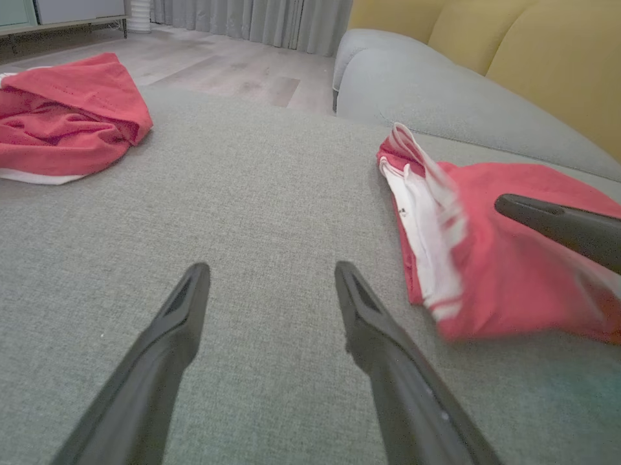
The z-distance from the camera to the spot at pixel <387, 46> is 5.0 feet.
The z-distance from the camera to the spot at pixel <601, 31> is 3.1 feet.
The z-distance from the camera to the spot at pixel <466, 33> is 6.1 feet.
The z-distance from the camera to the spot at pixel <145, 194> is 0.7 feet.
